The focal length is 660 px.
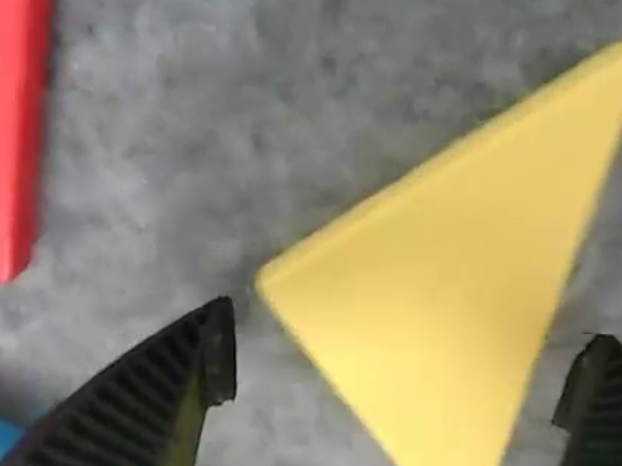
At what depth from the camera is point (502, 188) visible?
10.7 centimetres

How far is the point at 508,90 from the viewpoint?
0.11 meters

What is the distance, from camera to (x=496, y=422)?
0.407 feet

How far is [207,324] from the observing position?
0.11 meters

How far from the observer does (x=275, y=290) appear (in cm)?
11.4

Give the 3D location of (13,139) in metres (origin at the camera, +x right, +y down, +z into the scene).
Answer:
(-0.047, -0.015, 0.103)

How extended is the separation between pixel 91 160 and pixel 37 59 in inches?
0.74

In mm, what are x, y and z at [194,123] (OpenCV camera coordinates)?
(-20, -18, 110)

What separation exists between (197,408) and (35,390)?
1.67 inches

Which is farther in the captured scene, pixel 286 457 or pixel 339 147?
pixel 286 457

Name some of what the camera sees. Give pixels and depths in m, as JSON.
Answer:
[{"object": "yellow triangle", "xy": [462, 289], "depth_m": 0.114}]

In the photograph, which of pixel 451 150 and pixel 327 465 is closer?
pixel 451 150

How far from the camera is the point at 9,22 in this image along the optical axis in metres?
0.10

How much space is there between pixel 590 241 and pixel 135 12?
8.5 centimetres

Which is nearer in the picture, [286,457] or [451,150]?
[451,150]

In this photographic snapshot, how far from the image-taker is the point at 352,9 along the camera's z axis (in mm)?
104

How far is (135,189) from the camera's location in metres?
0.11
